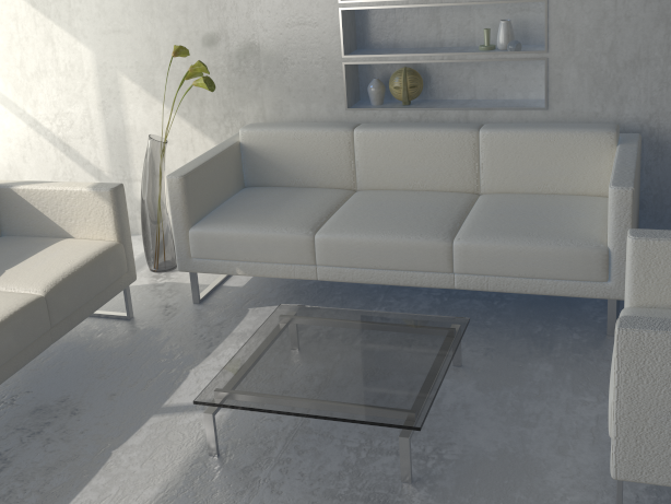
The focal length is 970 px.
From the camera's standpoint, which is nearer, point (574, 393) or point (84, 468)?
point (84, 468)

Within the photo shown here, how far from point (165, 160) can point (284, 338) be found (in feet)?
6.19

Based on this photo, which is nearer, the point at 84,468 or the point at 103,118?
the point at 84,468

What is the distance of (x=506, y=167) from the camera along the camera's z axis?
166 inches

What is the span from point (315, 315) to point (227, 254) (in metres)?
0.65

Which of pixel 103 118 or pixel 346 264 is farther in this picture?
pixel 103 118

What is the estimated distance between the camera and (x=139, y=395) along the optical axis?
3510 mm

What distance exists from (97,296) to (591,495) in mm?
2052

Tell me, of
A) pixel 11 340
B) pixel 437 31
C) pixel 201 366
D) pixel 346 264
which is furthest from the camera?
pixel 437 31

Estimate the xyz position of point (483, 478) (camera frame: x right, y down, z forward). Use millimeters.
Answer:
(434, 665, 2906)

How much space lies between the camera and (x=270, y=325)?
3.55 metres

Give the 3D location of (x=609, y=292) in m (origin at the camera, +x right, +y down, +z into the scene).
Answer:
(1.01, 0.15, 3.65)

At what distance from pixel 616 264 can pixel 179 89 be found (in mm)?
2353

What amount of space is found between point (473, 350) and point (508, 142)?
0.99m

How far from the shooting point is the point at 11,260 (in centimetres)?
382

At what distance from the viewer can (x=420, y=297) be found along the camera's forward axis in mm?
4179

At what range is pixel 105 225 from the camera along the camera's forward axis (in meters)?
4.01

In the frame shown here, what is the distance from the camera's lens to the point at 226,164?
445cm

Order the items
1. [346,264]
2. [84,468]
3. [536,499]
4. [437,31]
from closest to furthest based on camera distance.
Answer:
[536,499]
[84,468]
[346,264]
[437,31]

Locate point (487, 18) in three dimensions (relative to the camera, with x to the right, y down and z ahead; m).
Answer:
(0.70, -1.08, 4.46)

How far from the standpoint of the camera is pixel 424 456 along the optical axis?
3030 millimetres

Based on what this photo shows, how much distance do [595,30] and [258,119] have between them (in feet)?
5.35

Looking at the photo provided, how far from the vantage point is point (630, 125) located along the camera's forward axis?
423 centimetres
